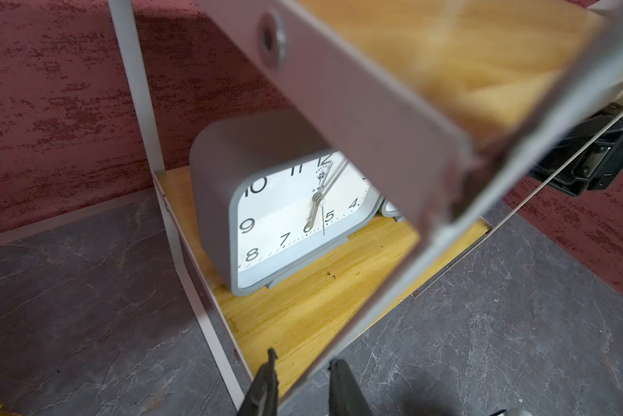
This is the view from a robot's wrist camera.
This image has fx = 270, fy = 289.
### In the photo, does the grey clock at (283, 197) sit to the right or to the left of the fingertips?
left

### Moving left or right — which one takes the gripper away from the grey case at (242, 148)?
right

